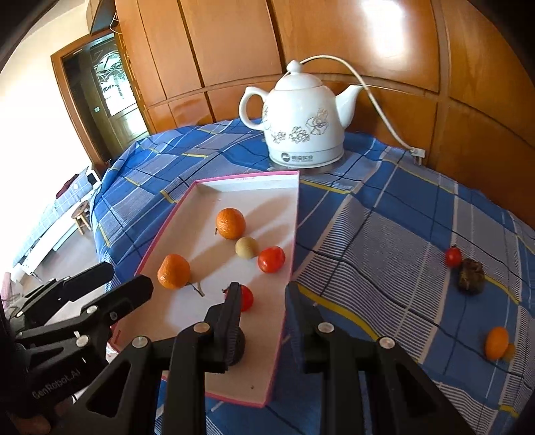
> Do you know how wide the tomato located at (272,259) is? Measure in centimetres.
3.0
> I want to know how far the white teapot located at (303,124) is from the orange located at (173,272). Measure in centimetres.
27.4
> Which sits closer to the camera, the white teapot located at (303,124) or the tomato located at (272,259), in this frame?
tomato
